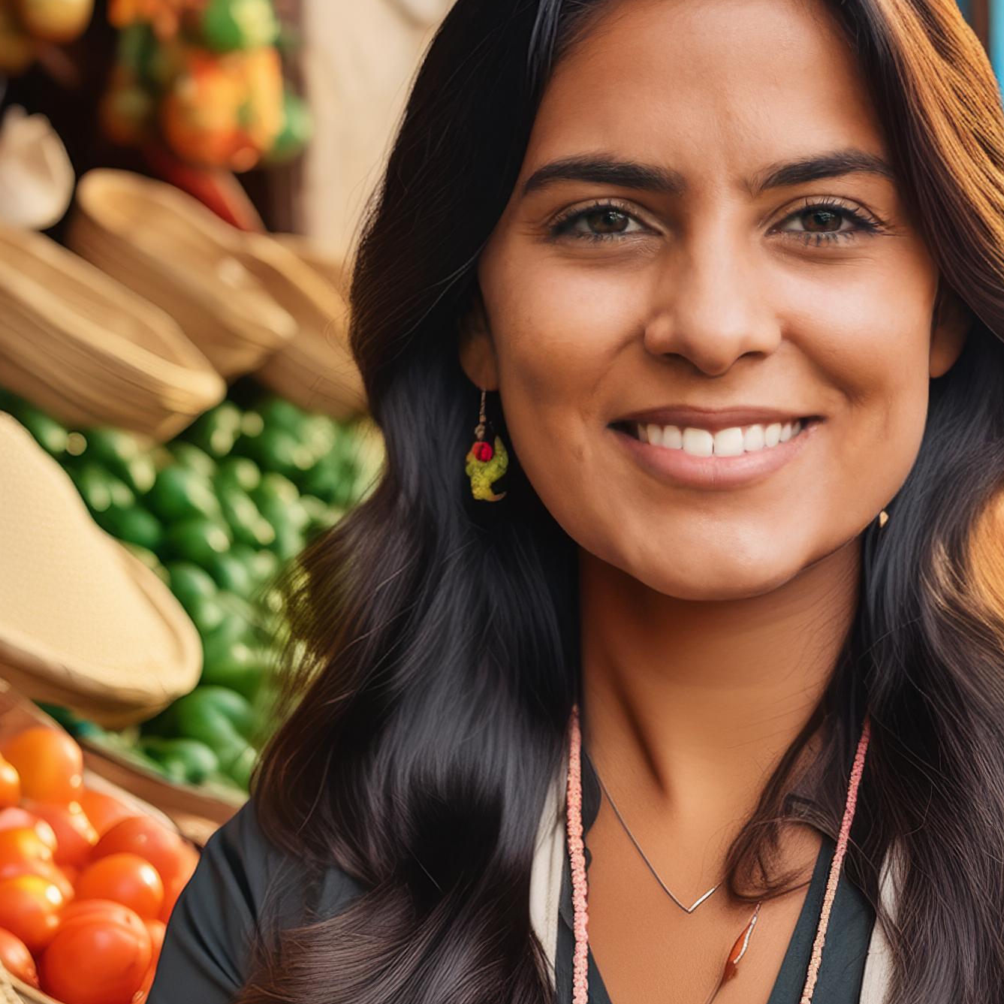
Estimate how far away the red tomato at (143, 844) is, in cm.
214.1
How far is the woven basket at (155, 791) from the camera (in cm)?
245.3
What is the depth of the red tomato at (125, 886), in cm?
203.1
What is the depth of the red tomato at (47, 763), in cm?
223.4
